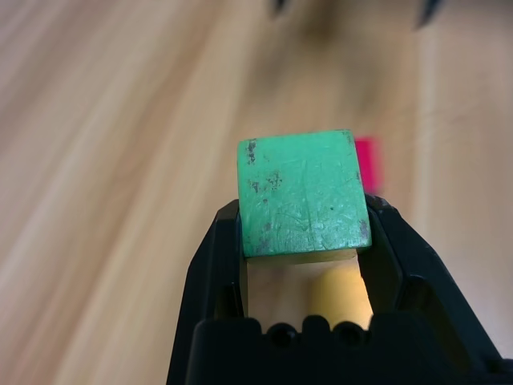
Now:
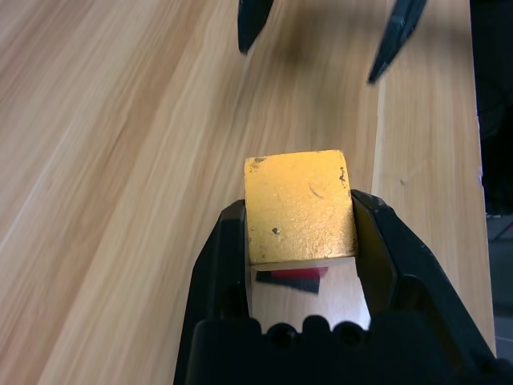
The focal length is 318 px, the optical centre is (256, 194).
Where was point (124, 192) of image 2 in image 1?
[167, 141]
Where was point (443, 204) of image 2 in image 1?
[507, 139]
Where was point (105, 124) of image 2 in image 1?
[149, 83]
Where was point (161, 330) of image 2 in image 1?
hidden
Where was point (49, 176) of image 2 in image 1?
[97, 130]
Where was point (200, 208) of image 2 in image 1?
hidden
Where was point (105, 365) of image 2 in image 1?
[149, 299]
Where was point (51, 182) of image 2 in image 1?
[99, 135]
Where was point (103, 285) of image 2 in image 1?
[147, 225]
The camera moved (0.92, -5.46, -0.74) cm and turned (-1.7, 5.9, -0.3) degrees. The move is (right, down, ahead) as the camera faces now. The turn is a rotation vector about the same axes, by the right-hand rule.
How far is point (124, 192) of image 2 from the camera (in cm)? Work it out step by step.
Same point in image 1: (167, 141)
Lens distortion: small
With the camera's turn undone = (167, 141) rotated by (1.7, -5.9, 0.3) degrees = (130, 129)
Parallax in y = 129 - 192 = -63 px
Pixels from centre = 129 - 194 = -65 px
Depth = (focal length * move down - pixels from centre * move ahead) / parallax = (318 * (-5.46) - (-65) * (-0.74)) / (-63) = (-1736.28 - 48.1) / (-63) = -1784.38 / (-63) = 28.3 cm
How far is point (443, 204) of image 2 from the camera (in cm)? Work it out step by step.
Same point in image 1: (507, 139)
Lens distortion: small
With the camera's turn undone = (507, 139) rotated by (1.7, -5.9, 0.3) degrees = (459, 135)
Parallax in y = 135 - 204 = -69 px
Pixels from centre = 135 - 194 = -59 px
Depth = (focal length * move down - pixels from centre * move ahead) / parallax = (318 * (-5.46) - (-59) * (-0.74)) / (-69) = (-1736.28 - 43.66) / (-69) = -1779.94 / (-69) = 25.8 cm
